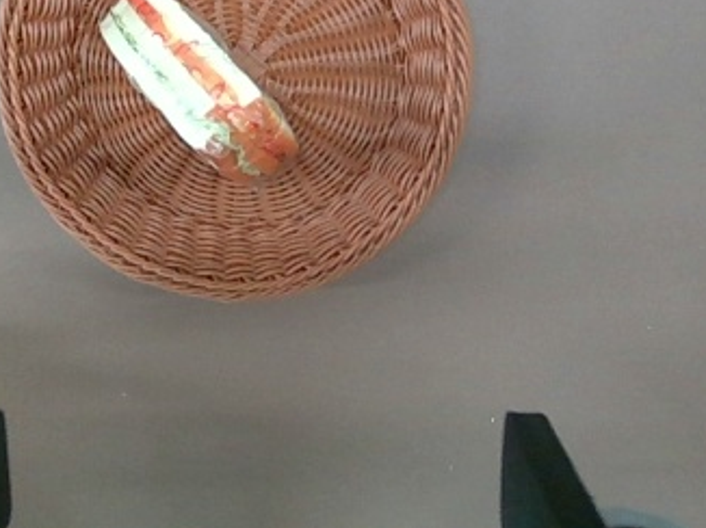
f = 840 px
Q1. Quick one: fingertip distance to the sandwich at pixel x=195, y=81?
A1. 32.2 centimetres

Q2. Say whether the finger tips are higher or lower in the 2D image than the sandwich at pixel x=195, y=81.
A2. lower

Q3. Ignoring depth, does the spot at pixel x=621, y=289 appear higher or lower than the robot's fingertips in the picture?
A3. higher

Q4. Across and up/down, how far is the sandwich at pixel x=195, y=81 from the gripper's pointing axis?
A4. left by 5.7 centimetres, then up by 4.3 centimetres

